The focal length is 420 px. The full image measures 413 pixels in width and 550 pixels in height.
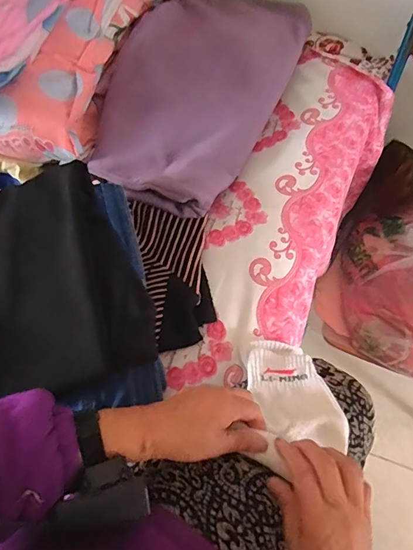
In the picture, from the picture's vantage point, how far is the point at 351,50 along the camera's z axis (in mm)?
770

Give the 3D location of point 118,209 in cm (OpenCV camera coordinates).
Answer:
(-11.1, -8.3, 53.2)

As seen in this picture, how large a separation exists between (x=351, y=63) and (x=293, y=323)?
502mm

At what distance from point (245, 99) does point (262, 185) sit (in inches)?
5.75

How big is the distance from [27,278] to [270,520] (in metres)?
0.347

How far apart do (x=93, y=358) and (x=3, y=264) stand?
14.6 cm

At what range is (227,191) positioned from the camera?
64.5cm

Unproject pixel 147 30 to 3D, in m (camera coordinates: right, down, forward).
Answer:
(-0.097, -0.399, 0.679)

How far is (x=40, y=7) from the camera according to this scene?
55.8cm

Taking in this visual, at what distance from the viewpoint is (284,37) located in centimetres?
70.7

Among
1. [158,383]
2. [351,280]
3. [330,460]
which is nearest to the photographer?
[330,460]

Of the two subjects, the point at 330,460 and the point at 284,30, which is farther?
the point at 284,30

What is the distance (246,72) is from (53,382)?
54.4 cm

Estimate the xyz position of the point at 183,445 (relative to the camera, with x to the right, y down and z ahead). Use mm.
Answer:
(-20, 148, 370)

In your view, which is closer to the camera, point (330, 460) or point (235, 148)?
point (330, 460)

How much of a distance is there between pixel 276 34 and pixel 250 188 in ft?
0.960

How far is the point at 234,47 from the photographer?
0.686 m

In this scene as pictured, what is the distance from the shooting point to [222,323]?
1.832 ft

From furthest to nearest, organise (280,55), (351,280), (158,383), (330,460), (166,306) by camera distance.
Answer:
(351,280)
(280,55)
(166,306)
(158,383)
(330,460)

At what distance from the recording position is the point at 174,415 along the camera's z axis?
0.382 metres

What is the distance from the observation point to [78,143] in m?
0.631

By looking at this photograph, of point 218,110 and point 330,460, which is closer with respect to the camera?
point 330,460

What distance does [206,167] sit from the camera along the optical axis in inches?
24.31
